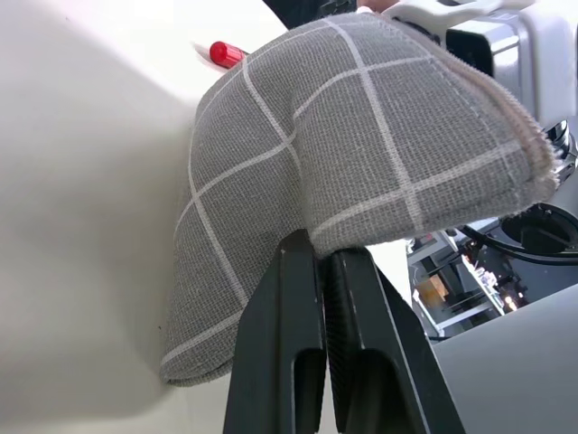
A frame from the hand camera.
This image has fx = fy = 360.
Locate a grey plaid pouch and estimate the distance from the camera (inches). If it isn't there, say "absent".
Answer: [361, 154], 3 inches
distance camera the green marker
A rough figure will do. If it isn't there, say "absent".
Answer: absent
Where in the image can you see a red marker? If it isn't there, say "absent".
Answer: [225, 52]
